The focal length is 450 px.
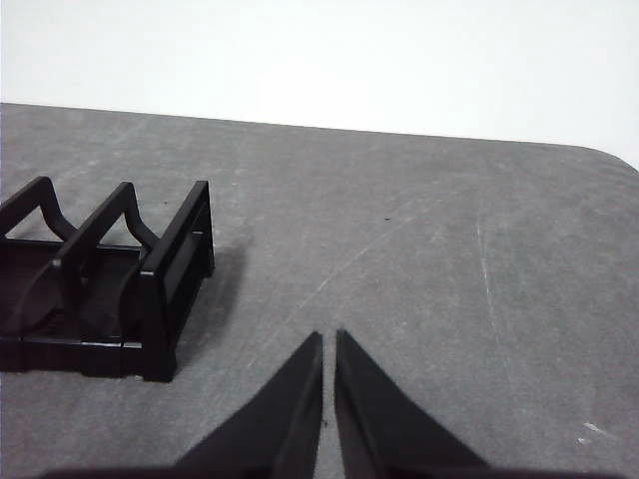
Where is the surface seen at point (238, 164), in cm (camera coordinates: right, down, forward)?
(-11.2, -9.3, 56.2)

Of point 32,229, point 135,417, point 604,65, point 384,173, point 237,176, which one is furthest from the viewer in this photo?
point 604,65

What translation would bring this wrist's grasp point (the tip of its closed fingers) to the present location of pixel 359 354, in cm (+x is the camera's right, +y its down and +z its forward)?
(0.7, -0.3, -1.9)

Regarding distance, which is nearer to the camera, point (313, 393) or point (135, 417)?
point (313, 393)

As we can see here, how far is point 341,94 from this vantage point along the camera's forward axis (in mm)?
699

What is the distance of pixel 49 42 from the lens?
66.6cm

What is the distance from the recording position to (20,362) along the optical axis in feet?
0.860

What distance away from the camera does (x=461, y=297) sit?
1.176 ft

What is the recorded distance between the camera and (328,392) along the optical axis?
26.9cm

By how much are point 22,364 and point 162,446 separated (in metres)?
0.103

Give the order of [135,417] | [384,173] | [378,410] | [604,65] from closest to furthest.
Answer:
[378,410]
[135,417]
[384,173]
[604,65]

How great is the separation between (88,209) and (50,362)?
212 millimetres

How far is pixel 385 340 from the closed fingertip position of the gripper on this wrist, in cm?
19.6

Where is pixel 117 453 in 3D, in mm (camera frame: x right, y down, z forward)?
(-105, 108, 227)

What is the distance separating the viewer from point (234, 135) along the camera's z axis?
65.5 cm

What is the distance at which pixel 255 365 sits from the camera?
0.929 feet

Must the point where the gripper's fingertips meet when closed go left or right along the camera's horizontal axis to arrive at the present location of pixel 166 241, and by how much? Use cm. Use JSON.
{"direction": "left", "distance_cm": 9.3}

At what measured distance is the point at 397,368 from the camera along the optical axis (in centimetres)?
28.9

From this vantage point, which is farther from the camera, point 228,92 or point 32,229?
point 228,92

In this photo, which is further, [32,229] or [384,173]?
[384,173]

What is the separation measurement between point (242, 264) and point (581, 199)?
420mm

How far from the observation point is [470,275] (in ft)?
1.267

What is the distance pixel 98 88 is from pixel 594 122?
2.546 ft

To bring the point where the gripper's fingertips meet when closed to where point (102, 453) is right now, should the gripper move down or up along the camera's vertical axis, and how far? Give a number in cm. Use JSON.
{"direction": "down", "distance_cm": 7.8}

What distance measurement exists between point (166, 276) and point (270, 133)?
1.448 ft

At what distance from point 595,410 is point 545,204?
30.7 cm

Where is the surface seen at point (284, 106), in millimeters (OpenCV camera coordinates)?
(-68, -208, 708)
